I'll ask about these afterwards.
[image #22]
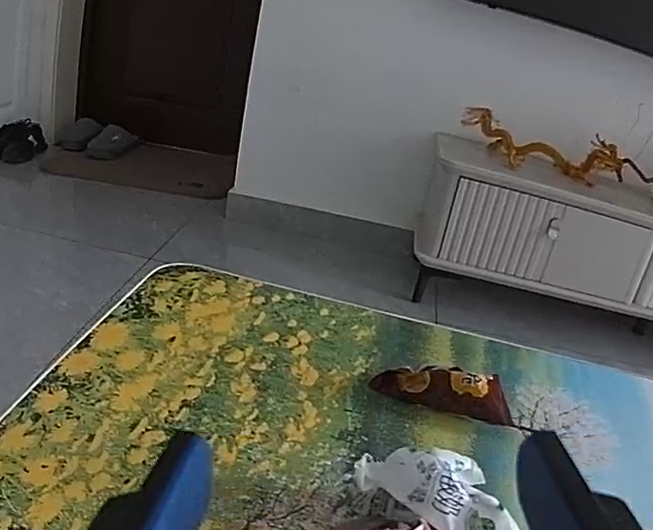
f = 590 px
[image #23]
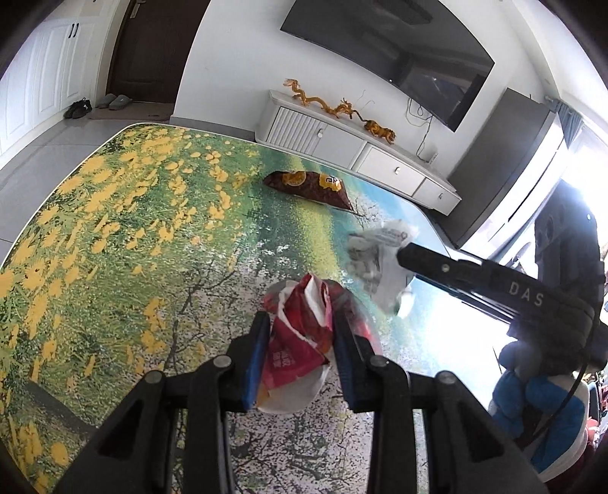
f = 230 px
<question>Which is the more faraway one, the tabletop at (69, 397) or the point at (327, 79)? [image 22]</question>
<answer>The point at (327, 79)</answer>
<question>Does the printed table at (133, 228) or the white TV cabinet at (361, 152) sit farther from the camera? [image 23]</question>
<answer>The white TV cabinet</answer>
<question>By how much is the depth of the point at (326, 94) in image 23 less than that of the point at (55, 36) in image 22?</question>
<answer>0.92 metres</answer>
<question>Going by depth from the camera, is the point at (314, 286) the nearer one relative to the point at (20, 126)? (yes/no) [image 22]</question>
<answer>Yes</answer>
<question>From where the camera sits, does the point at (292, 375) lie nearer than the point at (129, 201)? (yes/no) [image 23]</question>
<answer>Yes</answer>
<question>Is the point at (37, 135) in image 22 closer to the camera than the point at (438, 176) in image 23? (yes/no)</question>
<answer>No</answer>
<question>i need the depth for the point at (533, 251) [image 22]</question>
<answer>1.49 metres</answer>
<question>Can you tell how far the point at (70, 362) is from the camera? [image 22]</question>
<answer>0.43 metres</answer>
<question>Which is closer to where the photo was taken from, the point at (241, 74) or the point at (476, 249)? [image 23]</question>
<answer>The point at (241, 74)</answer>
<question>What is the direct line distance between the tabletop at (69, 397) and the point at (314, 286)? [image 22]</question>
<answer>1.22 metres</answer>
